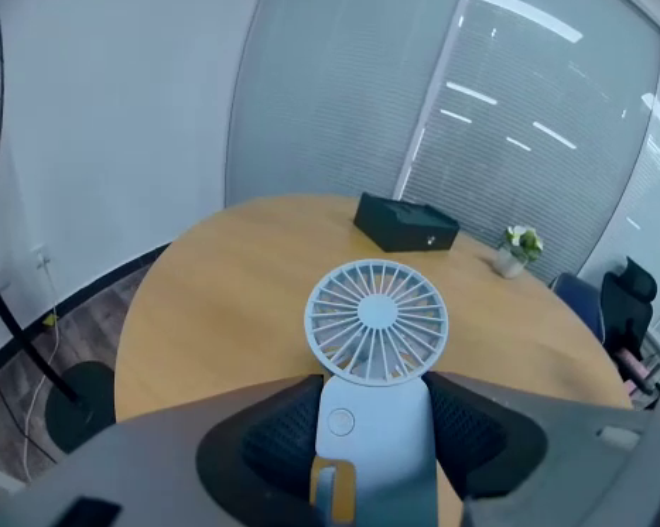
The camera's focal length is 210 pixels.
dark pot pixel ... dark pot not found
range the small pale-blue handheld fan at (376, 318) to the surface at (537, 322) ... 464 millimetres
depth reading for the surface at (256, 344) ... 205 millimetres
